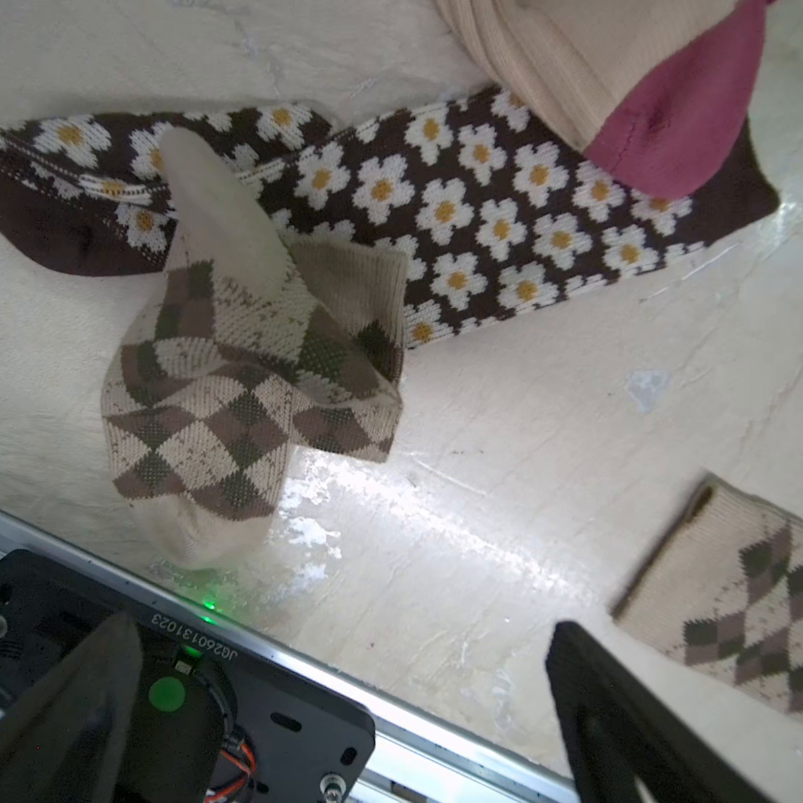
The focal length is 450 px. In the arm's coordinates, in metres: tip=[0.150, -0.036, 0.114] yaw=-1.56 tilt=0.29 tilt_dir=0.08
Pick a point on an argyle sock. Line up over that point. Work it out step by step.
Argyle sock: at (775, 611)
Going straight down, the gripper lands at: (361, 468)
Gap right in the picture ≈ 0.182 m
Gap up in the picture ≈ -0.060 m
Picture right, in the arm's axes = (cos(yaw), sin(yaw)) = (cos(-1.56), sin(-1.56)) = (0.011, -1.000)
Picture up, in the arm's axes = (-sin(yaw), cos(yaw)) = (1.000, 0.011)
Move = gap right · picture right + gap up · picture up = 0.182 · (0.011, -1.000) + (-0.060) · (1.000, 0.011) = (-0.058, -0.183) m
Goal = tip + move = (0.150, -0.036) + (-0.058, -0.183) = (0.092, -0.219) m
Distance to move = √((-0.058)² + (-0.183)²) = 0.192 m
Lined up before the move (within 0.02 m)? 0.192 ≥ 0.02, so no
